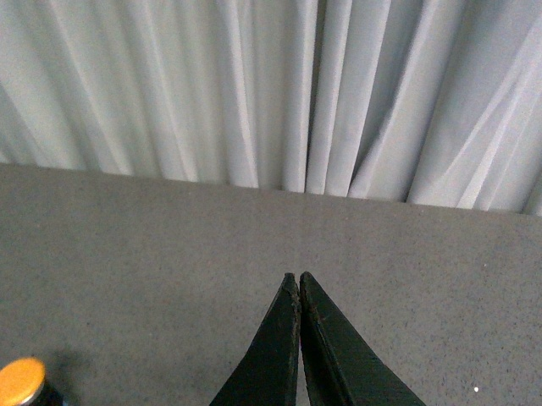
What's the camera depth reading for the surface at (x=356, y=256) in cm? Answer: 47.0 cm.
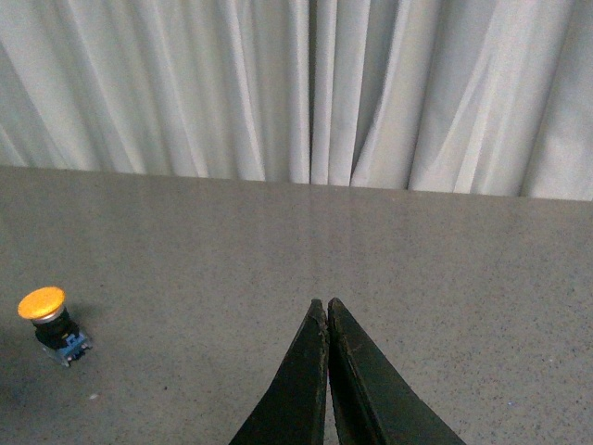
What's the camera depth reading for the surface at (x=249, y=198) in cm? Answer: 65.2 cm.
